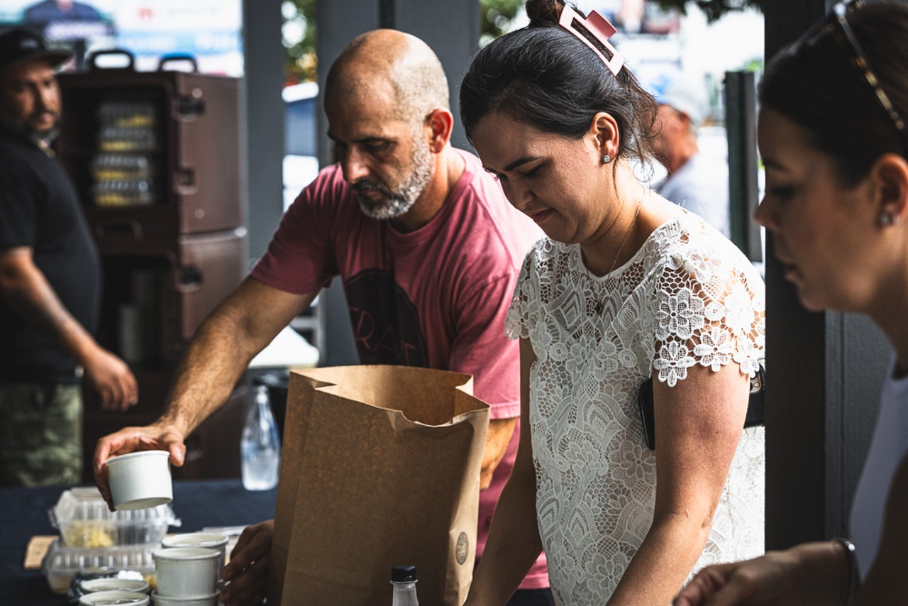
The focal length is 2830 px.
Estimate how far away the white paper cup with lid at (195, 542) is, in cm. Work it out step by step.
Endpoints: (164, 537), (227, 559)
Actual size ≈ 9.0 cm
Apparent size = sqrt((227 - 164)^2 + (559 - 537)^2) = 67 px
Distance from the camera = focal length * actual size / apparent size = 2830 * 9.0 / 67 = 380.1 cm
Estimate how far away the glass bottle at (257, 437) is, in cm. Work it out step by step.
Endpoints: (260, 384), (260, 491)
Actual size ≈ 17.7 cm
Apparent size = 491 - 384 = 107 px
Distance from the camera = focal length * actual size / apparent size = 2830 * 17.7 / 107 = 468.1 cm
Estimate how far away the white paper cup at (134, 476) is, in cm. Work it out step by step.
Endpoints: (107, 479), (172, 479)
Actual size ≈ 8.5 cm
Apparent size = 172 - 107 = 65 px
Distance from the camera = focal length * actual size / apparent size = 2830 * 8.5 / 65 = 370.1 cm
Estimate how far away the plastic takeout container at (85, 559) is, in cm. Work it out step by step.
Endpoints: (42, 566), (155, 570)
Actual size ≈ 15.8 cm
Apparent size = sqrt((155 - 42)^2 + (570 - 566)^2) = 113 px
Distance from the camera = focal length * actual size / apparent size = 2830 * 15.8 / 113 = 395.7 cm
